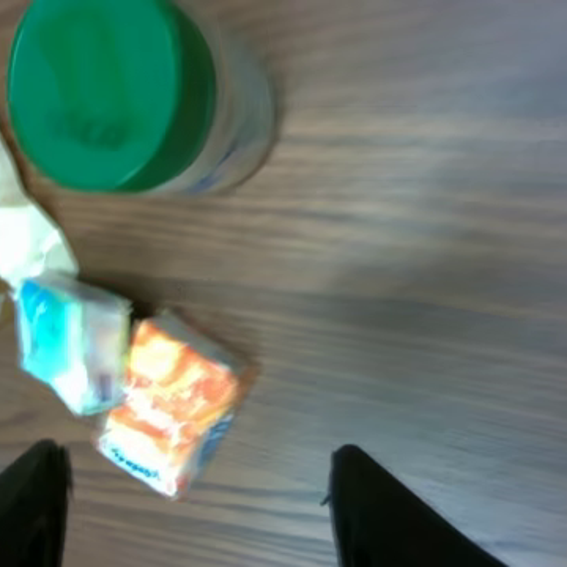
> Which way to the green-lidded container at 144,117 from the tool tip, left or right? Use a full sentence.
Relative to the end effector, the green-lidded container at 144,117 falls on the left.
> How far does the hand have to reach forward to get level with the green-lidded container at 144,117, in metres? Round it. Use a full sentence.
Only counting the approach direction, the green-lidded container at 144,117 is forward of the fingertip plane by 0.08 m.
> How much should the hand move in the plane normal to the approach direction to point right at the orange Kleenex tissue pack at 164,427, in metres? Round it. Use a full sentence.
It's 0.02 m to the left and 0.08 m down in the gripper's frame.
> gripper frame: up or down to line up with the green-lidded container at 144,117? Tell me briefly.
It's up in the gripper's frame.
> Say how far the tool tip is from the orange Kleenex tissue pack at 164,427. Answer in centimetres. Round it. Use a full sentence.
Distance from the claw tips to the orange Kleenex tissue pack at 164,427 is estimated at 14 cm.
